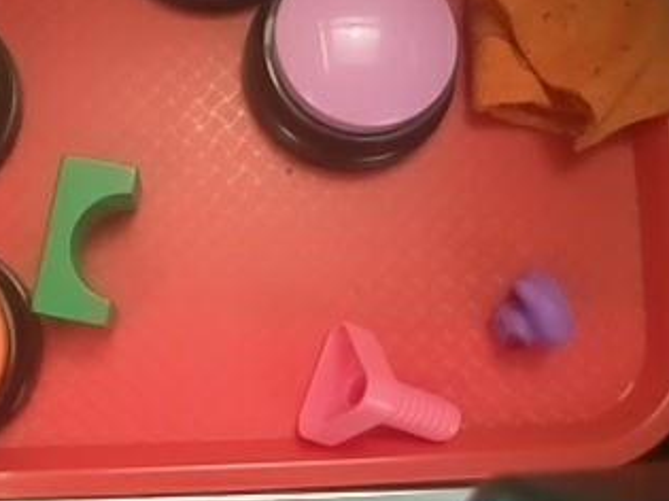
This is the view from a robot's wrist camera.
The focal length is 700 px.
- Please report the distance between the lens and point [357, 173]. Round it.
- 31cm
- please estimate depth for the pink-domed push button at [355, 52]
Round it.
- 28cm
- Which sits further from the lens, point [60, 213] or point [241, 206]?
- point [241, 206]
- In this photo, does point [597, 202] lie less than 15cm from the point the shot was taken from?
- nope
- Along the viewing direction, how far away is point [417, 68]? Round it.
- 29cm
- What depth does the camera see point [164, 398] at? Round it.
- 28cm
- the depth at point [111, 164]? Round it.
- 29cm
